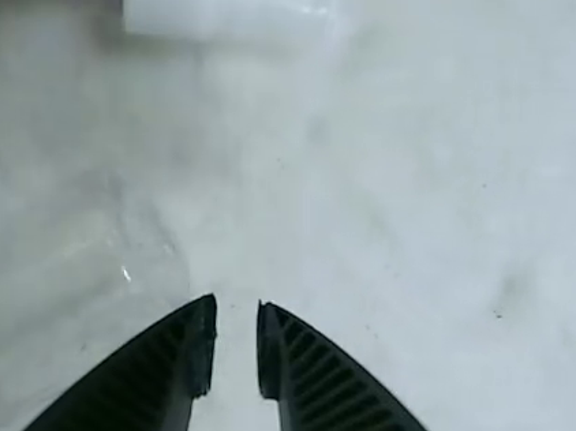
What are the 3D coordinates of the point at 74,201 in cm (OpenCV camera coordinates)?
(-5.5, -0.4, 15.6)

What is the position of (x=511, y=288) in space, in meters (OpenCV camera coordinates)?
(0.060, 0.020, 0.166)

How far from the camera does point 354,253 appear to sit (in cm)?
16.2

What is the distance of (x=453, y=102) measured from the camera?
15.4 cm

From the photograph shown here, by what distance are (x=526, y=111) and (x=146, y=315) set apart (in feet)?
0.363

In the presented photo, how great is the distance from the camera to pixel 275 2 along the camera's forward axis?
0.137m

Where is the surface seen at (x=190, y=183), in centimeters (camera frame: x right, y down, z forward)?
(-2.5, -0.8, 15.6)

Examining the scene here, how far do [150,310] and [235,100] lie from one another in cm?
6.1

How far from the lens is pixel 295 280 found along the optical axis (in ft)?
0.537

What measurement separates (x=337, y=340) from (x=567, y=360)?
0.064 m

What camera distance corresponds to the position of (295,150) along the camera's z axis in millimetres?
155

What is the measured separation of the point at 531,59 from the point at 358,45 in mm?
42

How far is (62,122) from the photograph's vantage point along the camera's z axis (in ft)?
0.496

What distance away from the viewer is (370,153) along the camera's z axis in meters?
0.156

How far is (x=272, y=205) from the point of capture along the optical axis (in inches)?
6.23

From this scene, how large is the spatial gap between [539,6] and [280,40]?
0.201ft

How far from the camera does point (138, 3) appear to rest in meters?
0.128

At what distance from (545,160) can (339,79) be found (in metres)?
0.056
